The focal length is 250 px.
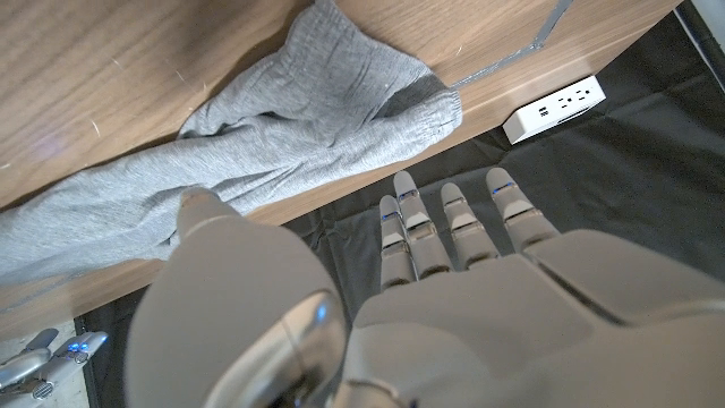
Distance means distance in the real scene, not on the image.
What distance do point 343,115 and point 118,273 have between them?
557 mm

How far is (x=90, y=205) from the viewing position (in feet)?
0.659

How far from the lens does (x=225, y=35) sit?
0.139 metres

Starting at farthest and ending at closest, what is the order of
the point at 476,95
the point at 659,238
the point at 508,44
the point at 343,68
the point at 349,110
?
the point at 659,238 > the point at 476,95 > the point at 508,44 > the point at 349,110 > the point at 343,68

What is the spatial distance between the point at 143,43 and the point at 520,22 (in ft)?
0.942

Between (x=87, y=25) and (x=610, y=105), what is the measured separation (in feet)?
2.441

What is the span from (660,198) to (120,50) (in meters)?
0.763

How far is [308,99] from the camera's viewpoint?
0.477 ft

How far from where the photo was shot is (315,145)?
0.616 feet

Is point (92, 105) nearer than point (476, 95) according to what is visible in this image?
Yes

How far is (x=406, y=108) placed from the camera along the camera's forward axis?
0.231m

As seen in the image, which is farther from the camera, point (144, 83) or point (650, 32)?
point (650, 32)

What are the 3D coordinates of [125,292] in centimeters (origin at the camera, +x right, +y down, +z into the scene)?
(-61.3, 18.2, 64.6)

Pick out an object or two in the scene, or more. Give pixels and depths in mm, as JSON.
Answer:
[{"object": "cloth", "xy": [262, 147], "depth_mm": 183}]

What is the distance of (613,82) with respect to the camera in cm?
50.3

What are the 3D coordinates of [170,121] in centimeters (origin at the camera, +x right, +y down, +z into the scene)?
(-13.8, -6.2, 17.9)

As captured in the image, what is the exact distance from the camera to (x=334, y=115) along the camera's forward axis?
162 millimetres

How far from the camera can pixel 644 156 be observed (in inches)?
19.07
